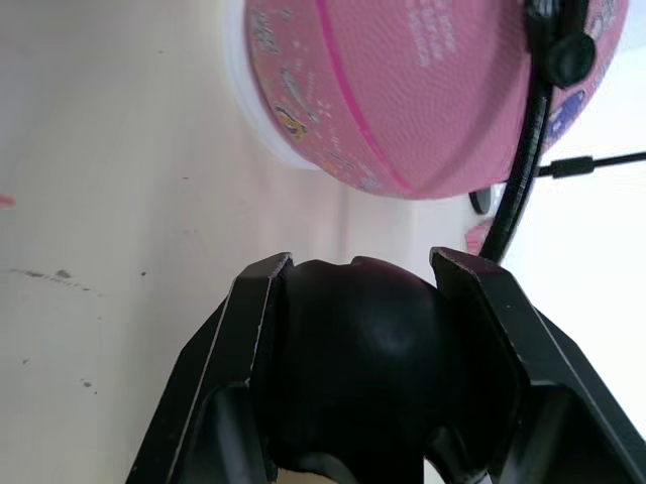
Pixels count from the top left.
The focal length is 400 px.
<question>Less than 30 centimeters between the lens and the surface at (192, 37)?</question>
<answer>Yes</answer>
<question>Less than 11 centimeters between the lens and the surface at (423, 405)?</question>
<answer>Yes</answer>
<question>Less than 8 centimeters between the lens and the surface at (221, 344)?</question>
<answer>Yes</answer>
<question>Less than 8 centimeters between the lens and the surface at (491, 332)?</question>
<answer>Yes</answer>
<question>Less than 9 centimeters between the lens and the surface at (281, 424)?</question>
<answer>Yes</answer>
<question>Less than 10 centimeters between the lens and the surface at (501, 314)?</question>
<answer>Yes</answer>
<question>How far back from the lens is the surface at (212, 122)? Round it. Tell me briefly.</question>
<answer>About 19 centimeters from the camera.</answer>
